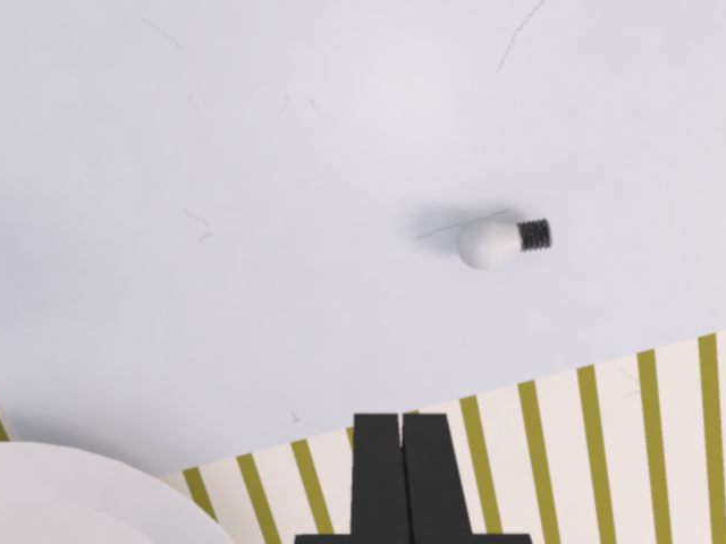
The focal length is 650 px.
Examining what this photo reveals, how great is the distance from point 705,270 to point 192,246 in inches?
8.12

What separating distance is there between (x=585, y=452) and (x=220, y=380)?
16.5 centimetres

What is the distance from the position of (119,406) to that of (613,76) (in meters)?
0.24

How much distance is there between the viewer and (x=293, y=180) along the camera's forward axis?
25.0cm

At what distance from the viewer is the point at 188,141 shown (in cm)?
24.6

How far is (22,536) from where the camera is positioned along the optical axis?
0.30 m

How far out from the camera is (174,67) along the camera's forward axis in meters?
0.24

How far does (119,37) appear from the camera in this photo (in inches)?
9.23

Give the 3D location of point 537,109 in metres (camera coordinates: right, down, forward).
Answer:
(0.065, -0.061, 0.239)

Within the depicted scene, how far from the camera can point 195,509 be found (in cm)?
27.5

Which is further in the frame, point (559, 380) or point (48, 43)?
point (559, 380)

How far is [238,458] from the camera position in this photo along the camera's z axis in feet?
0.96

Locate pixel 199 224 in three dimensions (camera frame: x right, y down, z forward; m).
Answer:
(-0.064, -0.019, 0.256)

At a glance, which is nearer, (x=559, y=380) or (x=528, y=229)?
(x=528, y=229)

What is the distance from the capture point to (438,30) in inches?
9.10

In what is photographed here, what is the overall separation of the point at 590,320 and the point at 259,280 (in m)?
0.14

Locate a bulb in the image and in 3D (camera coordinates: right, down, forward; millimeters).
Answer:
(499, 240), at (50, -11, 237)
